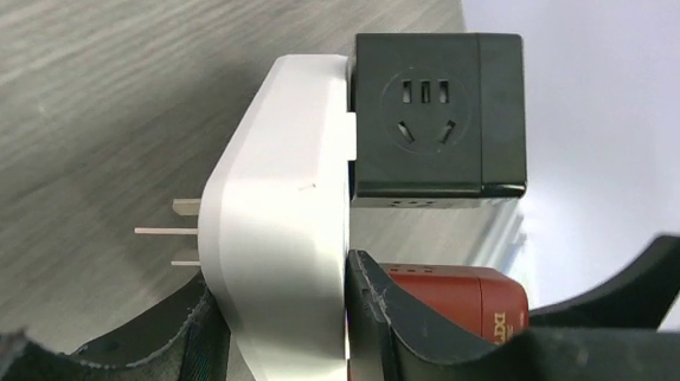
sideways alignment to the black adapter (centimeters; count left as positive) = -4.8
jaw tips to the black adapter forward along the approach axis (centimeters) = 4.1
